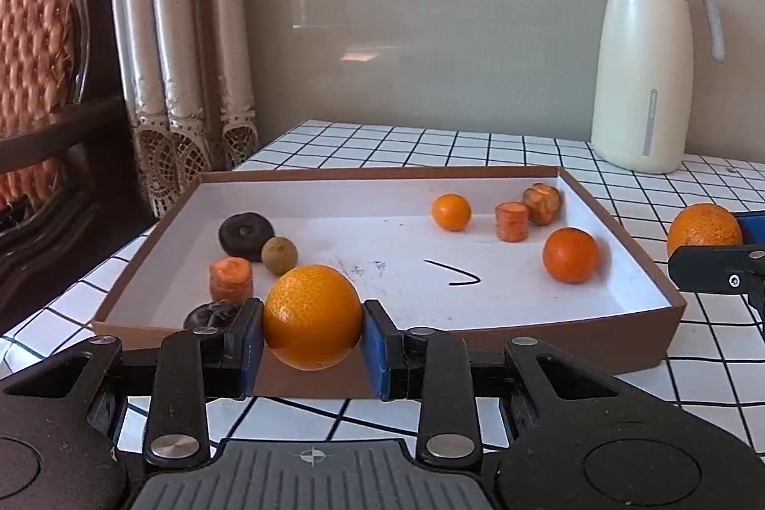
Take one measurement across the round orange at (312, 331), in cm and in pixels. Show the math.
Real size ≈ 3.3 cm
Opposite edges: (312, 265), (312, 370)
Apparent size = 370 − 265 = 105 px
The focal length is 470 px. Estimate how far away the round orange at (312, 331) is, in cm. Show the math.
Depth = focal length × real size ÷ apparent size = 470 × 3.3 ÷ 105 = 14.8 cm
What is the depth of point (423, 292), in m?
0.309
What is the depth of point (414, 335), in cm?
10.7
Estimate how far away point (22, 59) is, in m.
0.747
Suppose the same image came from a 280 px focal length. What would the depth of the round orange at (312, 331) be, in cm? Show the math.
Depth = focal length × real size ÷ apparent size = 280 × 3.3 ÷ 105 = 8.8 cm
